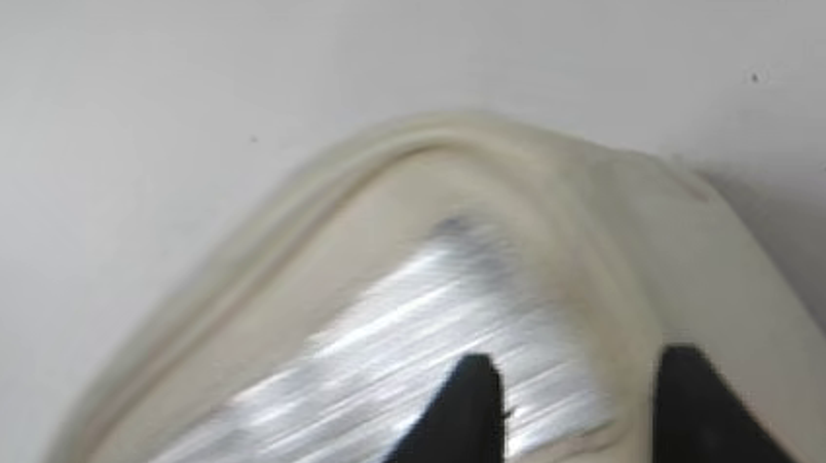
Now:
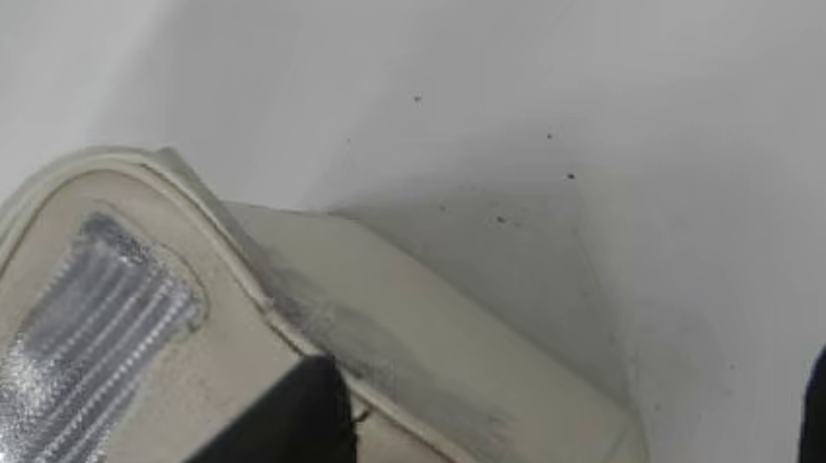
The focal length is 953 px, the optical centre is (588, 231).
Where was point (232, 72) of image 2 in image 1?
out of view
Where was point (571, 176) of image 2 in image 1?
out of view
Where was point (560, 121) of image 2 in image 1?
out of view
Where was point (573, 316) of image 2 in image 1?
out of view
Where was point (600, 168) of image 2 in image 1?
out of view
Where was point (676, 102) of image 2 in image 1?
out of view
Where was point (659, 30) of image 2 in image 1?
out of view
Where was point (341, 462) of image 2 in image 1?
on the gripper
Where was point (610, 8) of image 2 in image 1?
out of view
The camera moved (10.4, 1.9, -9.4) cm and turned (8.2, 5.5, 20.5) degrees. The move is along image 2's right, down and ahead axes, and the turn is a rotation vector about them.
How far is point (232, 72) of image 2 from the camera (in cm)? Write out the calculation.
Same point in image 1: out of view, so can't triangulate
Estimated depth: about 38.5 cm
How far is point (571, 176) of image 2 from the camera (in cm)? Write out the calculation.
Same point in image 1: out of view, so can't triangulate
Estimated depth: about 35.4 cm
